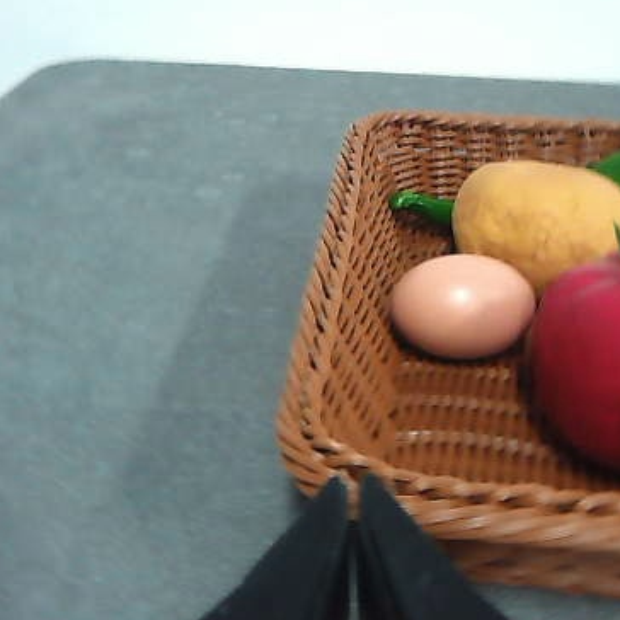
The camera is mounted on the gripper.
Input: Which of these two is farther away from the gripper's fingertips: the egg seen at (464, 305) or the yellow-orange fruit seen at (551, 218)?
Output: the yellow-orange fruit
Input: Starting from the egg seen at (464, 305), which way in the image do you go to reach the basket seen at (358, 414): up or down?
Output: down
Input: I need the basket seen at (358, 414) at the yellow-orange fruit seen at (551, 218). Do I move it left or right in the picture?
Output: right
